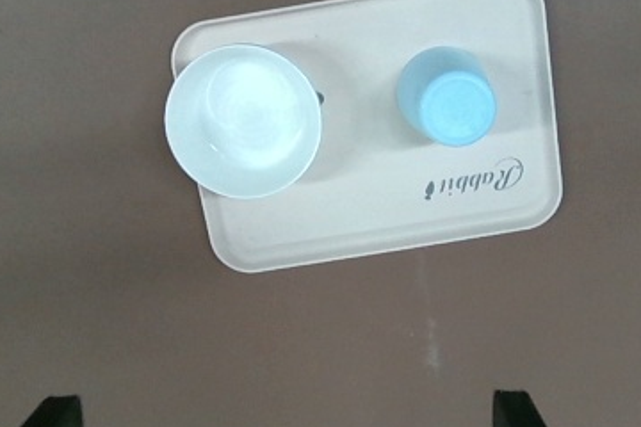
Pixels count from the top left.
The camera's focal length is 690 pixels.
Q: Pushing it toward the image centre, which direction does the light blue cup at [446, 100] go: right or left?
[A] left
[B] right
A: [A]
Q: If I crop the image to keep only what lies left of the gripper, will the light blue cup at [446, 100] still be in the crop?
[A] yes
[B] no
A: [B]
